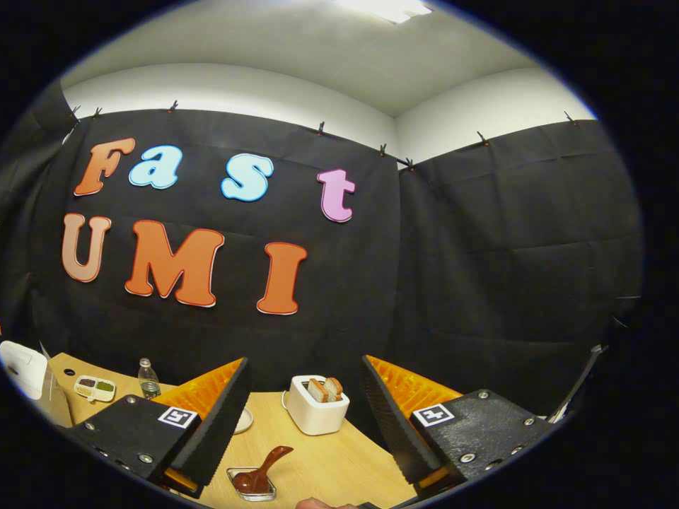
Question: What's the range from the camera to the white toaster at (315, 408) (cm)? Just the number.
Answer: 46

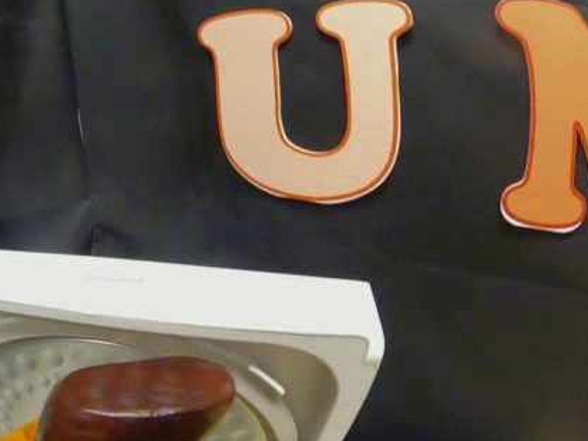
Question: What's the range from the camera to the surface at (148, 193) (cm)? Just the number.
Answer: 77

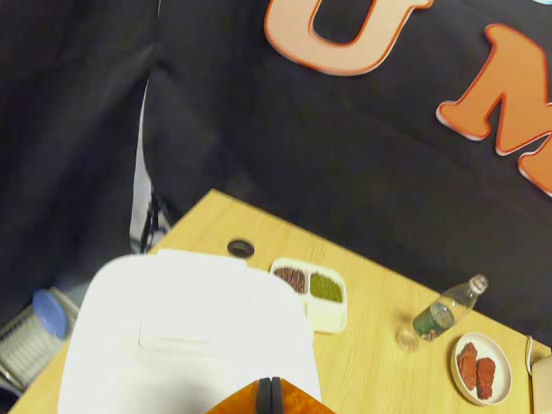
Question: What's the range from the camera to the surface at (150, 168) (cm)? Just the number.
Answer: 102

